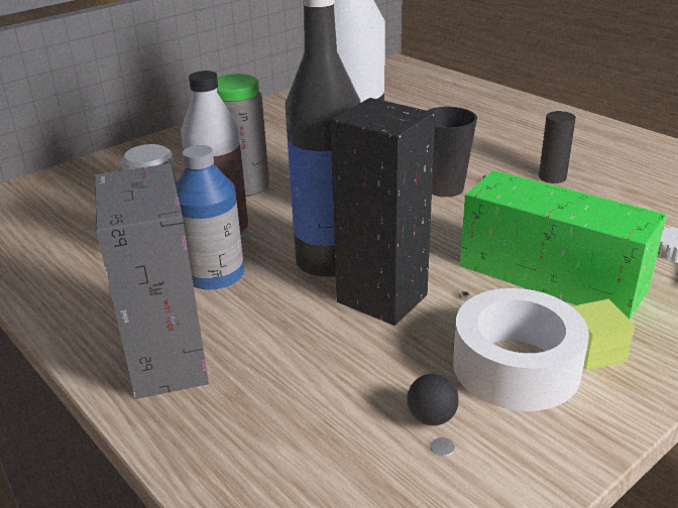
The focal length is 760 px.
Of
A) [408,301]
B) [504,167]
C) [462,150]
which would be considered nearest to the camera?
[408,301]

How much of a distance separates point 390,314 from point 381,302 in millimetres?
15

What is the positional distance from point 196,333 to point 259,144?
14.54 inches

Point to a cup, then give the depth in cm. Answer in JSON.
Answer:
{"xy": [452, 149], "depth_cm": 93.3}

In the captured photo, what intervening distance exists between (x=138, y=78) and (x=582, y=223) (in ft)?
2.289

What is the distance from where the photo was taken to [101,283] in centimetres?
83.2

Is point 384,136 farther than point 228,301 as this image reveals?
No

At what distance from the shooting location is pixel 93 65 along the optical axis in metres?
1.070

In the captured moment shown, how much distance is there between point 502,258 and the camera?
80.2 centimetres

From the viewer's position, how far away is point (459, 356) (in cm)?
67.5

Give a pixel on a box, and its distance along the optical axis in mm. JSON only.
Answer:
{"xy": [150, 278], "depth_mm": 616}

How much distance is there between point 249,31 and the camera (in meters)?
1.224

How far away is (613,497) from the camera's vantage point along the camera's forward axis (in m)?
0.597

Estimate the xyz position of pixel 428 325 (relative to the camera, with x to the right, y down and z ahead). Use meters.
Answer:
(0.088, 0.070, 0.756)

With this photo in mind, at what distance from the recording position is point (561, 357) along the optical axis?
638 mm

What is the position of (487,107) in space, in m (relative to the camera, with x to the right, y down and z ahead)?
(0.238, -0.235, 1.225)

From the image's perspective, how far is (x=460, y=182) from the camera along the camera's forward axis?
3.183 ft

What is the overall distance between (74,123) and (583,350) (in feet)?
2.558
